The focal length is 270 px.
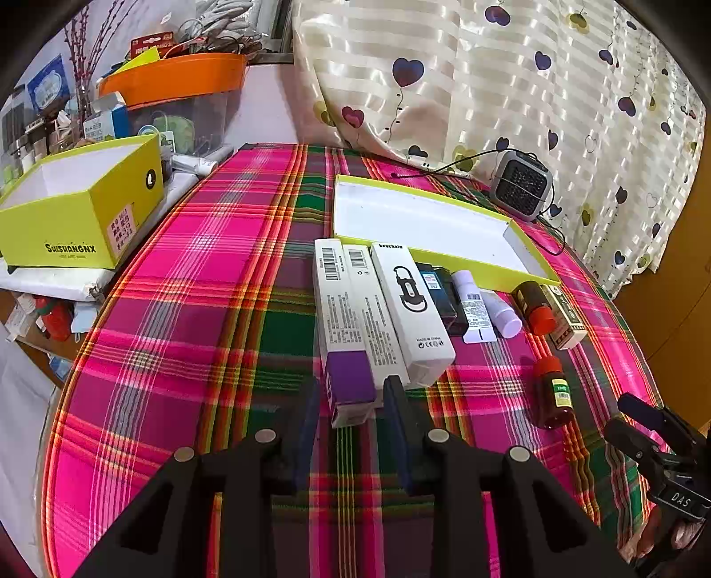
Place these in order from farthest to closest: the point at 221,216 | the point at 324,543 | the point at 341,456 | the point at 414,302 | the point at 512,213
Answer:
the point at 512,213 > the point at 221,216 > the point at 414,302 > the point at 341,456 > the point at 324,543

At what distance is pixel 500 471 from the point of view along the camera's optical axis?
2.43 inches

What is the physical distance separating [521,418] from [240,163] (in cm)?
52.7

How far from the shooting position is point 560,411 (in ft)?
0.483

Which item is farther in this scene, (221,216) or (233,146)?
(233,146)

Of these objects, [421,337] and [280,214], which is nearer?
[421,337]

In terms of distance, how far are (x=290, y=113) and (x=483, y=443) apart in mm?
650

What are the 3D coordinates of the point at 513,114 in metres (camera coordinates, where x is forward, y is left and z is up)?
(0.418, -0.368, 0.452)

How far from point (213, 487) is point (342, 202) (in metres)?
0.329

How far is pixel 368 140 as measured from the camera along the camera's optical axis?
0.454 metres

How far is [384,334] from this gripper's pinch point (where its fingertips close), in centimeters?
4.3

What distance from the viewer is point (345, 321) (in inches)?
6.25

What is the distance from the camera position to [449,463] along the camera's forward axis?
2.50 inches

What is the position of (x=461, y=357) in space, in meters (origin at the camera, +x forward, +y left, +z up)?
(0.202, -0.086, -0.035)

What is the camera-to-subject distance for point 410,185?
1.434 ft

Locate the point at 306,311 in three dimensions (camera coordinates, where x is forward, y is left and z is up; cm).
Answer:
(20.5, 3.4, 0.0)

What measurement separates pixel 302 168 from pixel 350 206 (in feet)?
0.534

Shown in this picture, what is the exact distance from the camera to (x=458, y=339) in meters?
0.214

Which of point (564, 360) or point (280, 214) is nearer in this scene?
point (564, 360)

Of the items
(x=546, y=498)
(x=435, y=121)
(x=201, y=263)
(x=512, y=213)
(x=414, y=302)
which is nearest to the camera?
(x=546, y=498)

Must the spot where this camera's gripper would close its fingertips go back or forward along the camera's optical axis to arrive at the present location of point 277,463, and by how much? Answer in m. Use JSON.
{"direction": "back", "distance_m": 0.063}

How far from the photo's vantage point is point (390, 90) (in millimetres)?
378

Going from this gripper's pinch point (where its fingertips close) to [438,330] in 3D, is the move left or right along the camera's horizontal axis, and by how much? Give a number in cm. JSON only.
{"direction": "right", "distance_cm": 5.2}

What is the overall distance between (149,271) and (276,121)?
478 mm

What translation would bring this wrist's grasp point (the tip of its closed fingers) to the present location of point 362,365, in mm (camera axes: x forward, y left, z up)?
(11, -6, 7)

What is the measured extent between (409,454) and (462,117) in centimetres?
65.2

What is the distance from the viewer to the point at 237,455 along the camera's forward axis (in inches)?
2.57
